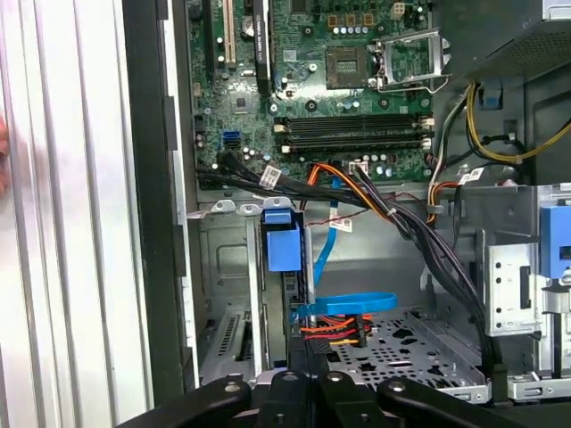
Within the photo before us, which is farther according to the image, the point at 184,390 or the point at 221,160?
the point at 221,160

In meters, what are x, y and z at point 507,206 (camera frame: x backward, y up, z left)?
(-0.256, 0.008, -0.164)

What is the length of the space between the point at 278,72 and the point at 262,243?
0.206 m

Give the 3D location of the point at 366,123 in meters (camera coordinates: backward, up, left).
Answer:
(-0.359, 0.096, -0.084)

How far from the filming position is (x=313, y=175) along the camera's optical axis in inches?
12.86

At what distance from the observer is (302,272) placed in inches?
9.35

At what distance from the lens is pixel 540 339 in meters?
0.235

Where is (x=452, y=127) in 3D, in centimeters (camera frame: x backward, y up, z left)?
(-37.3, 9.6, -18.0)

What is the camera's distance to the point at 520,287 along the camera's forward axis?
0.230 metres

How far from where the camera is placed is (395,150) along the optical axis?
14.36 inches

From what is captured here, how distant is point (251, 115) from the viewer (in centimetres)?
35.9

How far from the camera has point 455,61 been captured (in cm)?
32.7

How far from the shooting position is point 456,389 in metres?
0.231

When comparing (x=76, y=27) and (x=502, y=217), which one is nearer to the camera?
(x=502, y=217)

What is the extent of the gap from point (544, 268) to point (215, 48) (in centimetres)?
33.2

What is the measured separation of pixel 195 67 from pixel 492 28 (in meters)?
0.263

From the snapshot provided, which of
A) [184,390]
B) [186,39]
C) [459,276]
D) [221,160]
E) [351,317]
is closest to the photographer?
[184,390]

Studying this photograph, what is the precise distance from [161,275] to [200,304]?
13.8 centimetres

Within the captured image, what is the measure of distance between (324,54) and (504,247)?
0.248 m

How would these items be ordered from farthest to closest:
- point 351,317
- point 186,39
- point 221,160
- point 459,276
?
point 186,39
point 221,160
point 459,276
point 351,317

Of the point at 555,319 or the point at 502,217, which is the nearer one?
the point at 555,319

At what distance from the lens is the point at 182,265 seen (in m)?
0.214

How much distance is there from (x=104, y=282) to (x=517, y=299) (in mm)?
379
